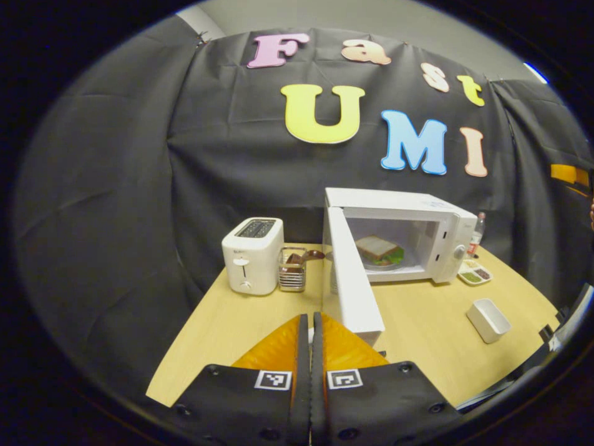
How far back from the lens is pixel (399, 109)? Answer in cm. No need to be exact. About 68 centimetres from the camera.
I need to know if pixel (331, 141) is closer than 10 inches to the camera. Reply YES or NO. NO.
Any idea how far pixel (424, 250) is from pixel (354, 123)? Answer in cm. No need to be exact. They're about 63 centimetres apart.
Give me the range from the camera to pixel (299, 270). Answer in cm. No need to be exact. Roughly 54 centimetres.
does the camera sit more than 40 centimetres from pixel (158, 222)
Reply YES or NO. YES.
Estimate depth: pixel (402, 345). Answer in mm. Close to 319 millimetres.
